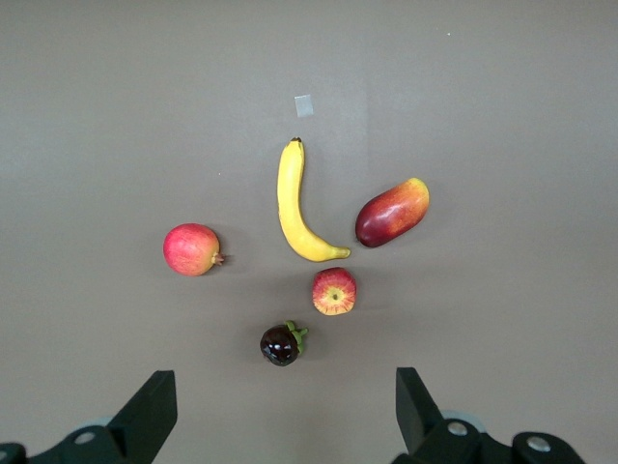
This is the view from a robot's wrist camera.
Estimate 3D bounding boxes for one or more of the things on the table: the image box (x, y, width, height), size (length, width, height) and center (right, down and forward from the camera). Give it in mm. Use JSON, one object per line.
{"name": "red apple", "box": [163, 223, 61, 53], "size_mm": [73, 70, 66], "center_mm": [-165, 22, 553]}
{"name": "dark purple eggplant", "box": [260, 321, 48, 45], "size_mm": [60, 55, 55], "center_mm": [-40, 165, 571]}
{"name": "yellow banana", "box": [277, 138, 74, 124], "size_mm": [185, 74, 33], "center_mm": [-10, -36, 554]}

